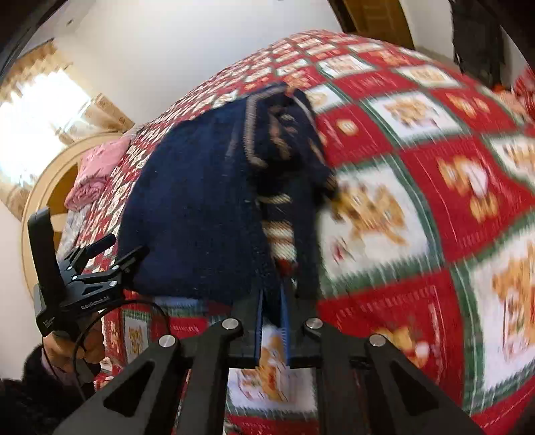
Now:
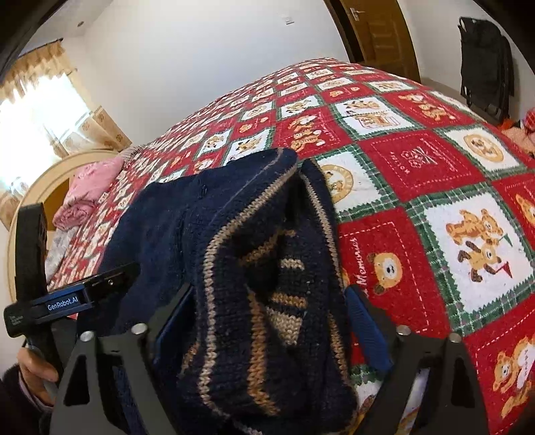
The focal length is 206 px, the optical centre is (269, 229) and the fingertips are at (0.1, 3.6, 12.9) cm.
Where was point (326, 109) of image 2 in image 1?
[312, 66]
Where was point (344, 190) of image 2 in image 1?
[320, 102]
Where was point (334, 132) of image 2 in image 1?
[316, 78]
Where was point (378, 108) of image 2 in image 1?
[350, 61]
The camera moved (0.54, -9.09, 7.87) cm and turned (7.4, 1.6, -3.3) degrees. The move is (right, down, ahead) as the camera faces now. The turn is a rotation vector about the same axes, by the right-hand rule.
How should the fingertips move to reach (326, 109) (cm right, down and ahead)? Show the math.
In image 1: (312, 66)
Lens distortion: too large to triangulate
Depth by eye ≈ 26.1 cm
Right of the camera ≈ 8.5 cm
Down from the camera ≈ -17.9 cm
Offset = (right, down, depth) - fingertips = (8.5, -17.9, 26.1) - (0.1, 3.6, 12.9) = (8.4, -21.5, 13.2) cm
Is that point where the fingertips would close? no
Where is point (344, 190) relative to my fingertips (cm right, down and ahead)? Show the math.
In image 1: (320, 102)
Lens distortion: too large to triangulate
Depth by eye ≈ 15.0 cm
Right of the camera ≈ 5.9 cm
Down from the camera ≈ -3.0 cm
Offset = (right, down, depth) - fingertips = (5.9, -3.0, 15.0) - (0.1, 3.6, 12.9) = (5.8, -6.6, 2.1) cm
Is that point where the fingertips would close? no
